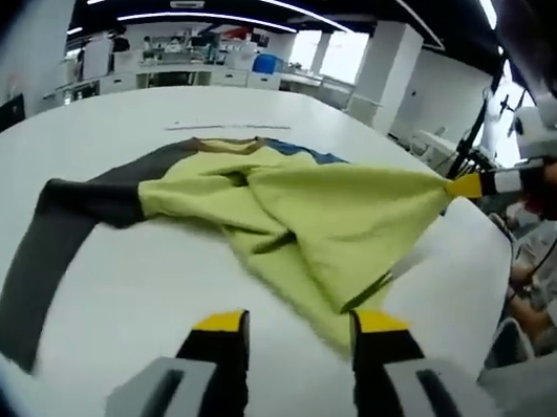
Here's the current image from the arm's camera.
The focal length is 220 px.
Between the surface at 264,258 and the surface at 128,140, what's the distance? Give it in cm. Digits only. 34.0
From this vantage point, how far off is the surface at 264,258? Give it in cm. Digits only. 18.5
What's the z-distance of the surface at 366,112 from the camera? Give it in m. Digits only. 3.565
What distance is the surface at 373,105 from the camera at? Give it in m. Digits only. 3.370
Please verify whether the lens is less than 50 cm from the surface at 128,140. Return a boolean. True
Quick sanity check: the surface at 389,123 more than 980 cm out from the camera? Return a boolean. False
